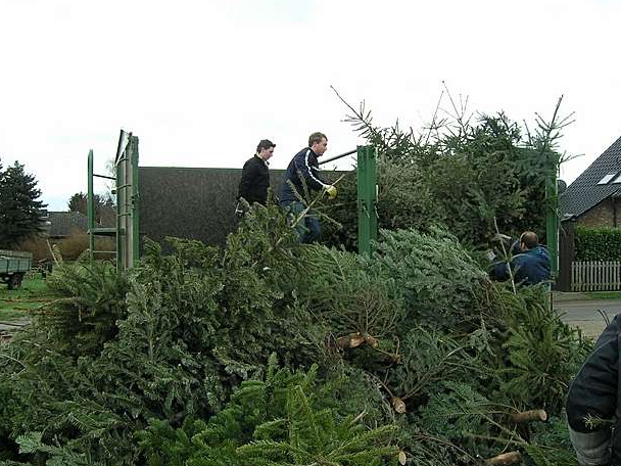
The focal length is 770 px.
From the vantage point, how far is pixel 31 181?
53583 mm

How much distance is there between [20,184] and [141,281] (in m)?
52.3

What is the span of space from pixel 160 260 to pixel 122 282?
25 centimetres

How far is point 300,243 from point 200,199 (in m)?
3.91

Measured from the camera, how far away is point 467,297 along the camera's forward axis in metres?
4.69

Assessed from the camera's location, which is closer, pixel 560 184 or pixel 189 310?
pixel 189 310

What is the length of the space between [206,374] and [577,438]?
1621mm

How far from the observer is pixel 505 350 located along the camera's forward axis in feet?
14.9

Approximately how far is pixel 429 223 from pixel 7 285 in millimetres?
23602

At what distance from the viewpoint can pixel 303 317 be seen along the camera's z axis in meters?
4.06

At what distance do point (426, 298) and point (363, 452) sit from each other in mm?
2057

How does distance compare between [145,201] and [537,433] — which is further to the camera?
[145,201]

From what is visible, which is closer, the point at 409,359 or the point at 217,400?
the point at 217,400

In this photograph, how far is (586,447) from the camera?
10.5ft

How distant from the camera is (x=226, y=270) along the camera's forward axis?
12.7ft

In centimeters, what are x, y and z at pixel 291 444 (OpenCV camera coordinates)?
(-7, 77, 278)

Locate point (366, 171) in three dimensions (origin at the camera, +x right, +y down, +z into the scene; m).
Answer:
(0.50, -0.56, 6.89)

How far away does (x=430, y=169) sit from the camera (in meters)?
7.57

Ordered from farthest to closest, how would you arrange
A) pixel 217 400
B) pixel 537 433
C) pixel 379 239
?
pixel 379 239 → pixel 537 433 → pixel 217 400

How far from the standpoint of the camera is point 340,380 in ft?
11.6

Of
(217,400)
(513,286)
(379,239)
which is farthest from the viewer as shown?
(379,239)

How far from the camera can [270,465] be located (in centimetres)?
275

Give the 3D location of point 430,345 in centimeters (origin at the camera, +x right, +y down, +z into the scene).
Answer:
(70, 66, 446)
